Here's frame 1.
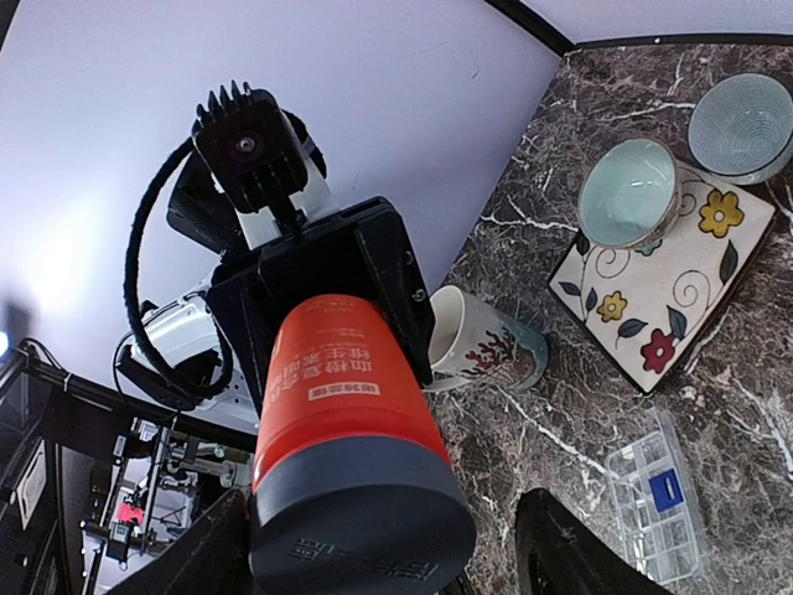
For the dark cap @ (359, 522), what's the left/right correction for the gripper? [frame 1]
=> 0.005 meters to the left.
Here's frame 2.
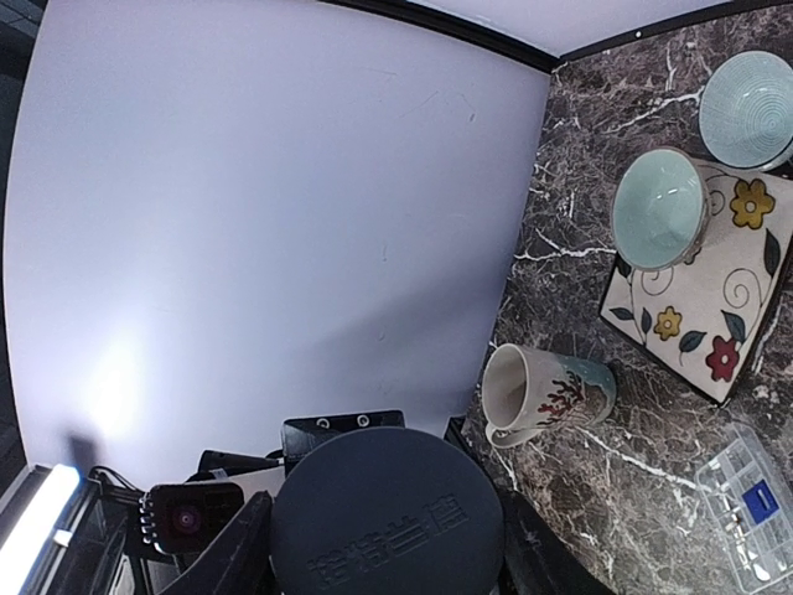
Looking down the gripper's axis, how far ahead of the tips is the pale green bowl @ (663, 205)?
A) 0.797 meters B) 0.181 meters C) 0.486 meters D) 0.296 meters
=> D)
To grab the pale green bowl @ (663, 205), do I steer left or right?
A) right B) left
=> A)
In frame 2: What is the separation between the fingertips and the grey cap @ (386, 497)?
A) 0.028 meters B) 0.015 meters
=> B)
